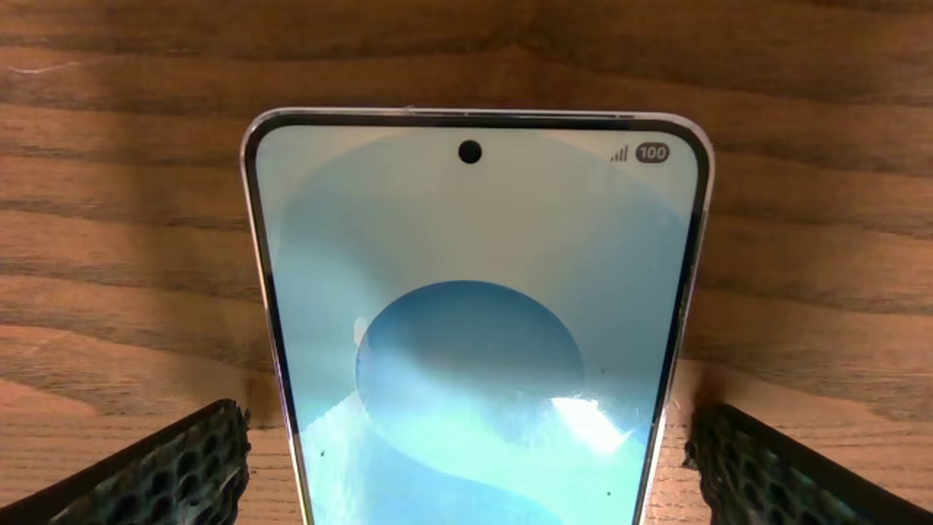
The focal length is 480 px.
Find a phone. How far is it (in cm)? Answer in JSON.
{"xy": [477, 235], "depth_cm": 7.4}
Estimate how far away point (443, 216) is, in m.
0.07
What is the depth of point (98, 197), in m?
0.08
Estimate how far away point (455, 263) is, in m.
0.08
